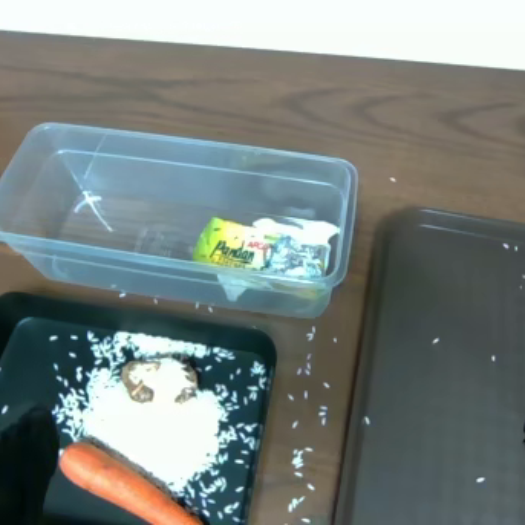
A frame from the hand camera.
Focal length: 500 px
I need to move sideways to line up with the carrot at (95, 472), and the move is 15.8 centimeters left.
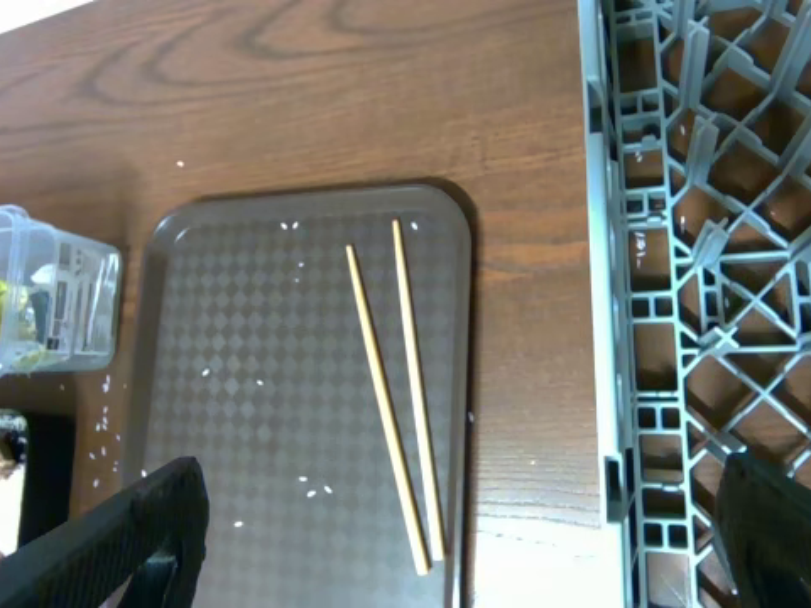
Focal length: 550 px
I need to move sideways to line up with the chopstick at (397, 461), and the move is 4.9 centimeters left.
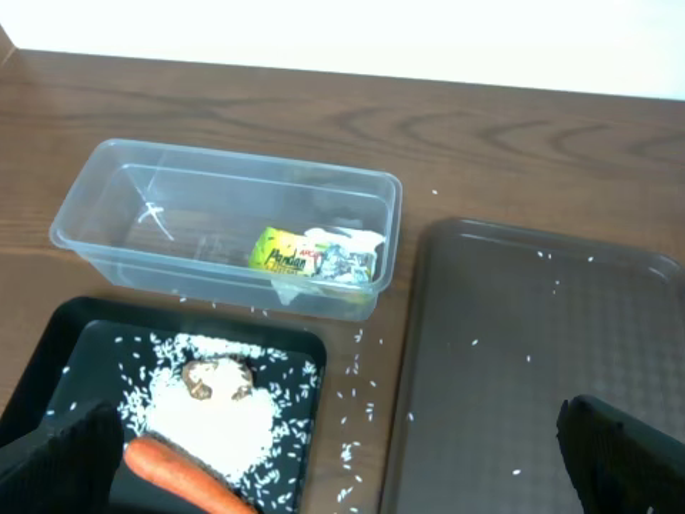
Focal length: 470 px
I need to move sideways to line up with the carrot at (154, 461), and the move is 16.1 centimeters left.
